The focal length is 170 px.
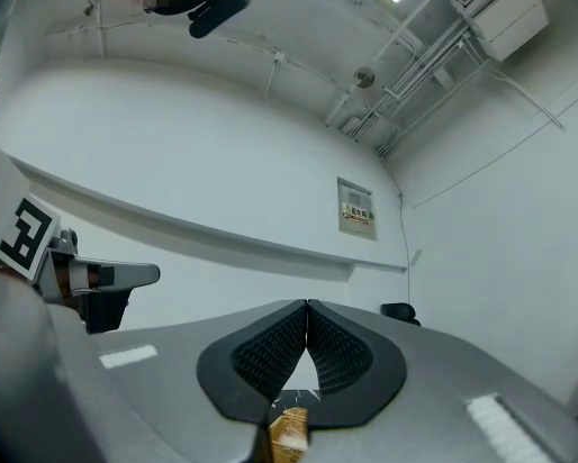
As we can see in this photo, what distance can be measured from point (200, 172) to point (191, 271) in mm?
591

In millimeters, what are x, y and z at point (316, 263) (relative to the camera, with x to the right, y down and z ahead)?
(201, 239, 1232)

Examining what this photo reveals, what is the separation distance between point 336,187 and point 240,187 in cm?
79.9

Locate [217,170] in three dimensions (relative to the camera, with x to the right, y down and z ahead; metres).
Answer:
(-0.464, -0.384, 1.013)

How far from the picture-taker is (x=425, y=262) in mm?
1291

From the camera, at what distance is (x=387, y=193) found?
5.446ft

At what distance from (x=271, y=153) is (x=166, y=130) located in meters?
0.792

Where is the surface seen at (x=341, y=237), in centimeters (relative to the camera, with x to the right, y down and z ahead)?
(38.2, 4.8, 120.0)

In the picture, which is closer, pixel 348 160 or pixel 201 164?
pixel 201 164

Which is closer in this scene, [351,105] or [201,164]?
[201,164]

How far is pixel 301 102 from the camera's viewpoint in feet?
5.155

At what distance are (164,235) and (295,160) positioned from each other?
1.069 metres

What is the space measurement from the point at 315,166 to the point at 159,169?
1.147 m

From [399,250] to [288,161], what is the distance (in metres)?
1.310

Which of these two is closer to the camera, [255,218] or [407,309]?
[255,218]

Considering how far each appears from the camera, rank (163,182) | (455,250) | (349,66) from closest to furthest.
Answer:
1. (163,182)
2. (455,250)
3. (349,66)

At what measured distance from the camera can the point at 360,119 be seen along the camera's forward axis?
5.135 ft

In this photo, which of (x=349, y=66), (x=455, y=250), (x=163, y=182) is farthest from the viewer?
(x=349, y=66)

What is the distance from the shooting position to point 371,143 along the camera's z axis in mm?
1853

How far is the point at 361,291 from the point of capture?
1166 mm

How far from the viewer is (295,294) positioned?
1.093m

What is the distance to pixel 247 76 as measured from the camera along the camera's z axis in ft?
4.417

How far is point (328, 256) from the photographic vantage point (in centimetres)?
116.8
